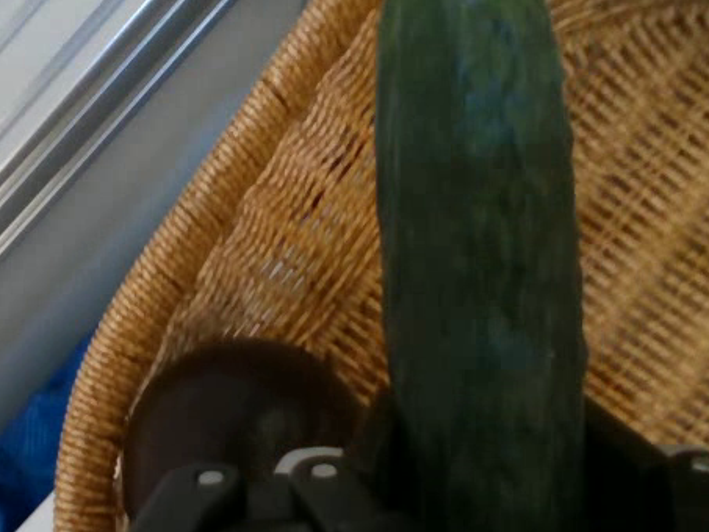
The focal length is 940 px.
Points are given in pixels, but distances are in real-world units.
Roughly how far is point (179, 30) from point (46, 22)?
0.205 ft

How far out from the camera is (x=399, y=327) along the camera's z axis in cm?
16.0

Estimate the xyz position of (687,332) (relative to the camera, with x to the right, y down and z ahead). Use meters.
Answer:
(0.113, 0.023, 0.332)

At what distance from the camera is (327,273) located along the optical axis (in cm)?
34.1

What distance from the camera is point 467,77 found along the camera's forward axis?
0.486ft

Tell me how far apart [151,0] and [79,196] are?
0.124 metres

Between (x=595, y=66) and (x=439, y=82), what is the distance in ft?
0.719

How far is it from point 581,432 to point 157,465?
15.8 centimetres

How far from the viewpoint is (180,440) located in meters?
0.280

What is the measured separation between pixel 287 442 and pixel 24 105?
250mm

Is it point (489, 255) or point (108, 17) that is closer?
point (489, 255)

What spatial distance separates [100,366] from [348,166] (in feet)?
0.356

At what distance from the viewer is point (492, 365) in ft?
0.492

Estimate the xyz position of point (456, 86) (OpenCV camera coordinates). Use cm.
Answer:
(1.6, -2.8, 14.9)

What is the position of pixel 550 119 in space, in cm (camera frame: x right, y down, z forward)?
(3.1, -2.3, 15.2)

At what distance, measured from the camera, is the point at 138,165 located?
0.530 metres

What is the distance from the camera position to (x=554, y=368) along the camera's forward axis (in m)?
0.152

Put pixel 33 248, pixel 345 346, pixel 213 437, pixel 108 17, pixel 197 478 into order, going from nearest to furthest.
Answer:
1. pixel 197 478
2. pixel 213 437
3. pixel 345 346
4. pixel 108 17
5. pixel 33 248

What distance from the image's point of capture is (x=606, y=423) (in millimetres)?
161

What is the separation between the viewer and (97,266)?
0.588m

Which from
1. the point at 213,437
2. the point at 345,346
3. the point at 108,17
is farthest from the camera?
the point at 108,17

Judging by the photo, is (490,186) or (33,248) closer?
(490,186)

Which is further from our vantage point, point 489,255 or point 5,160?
point 5,160
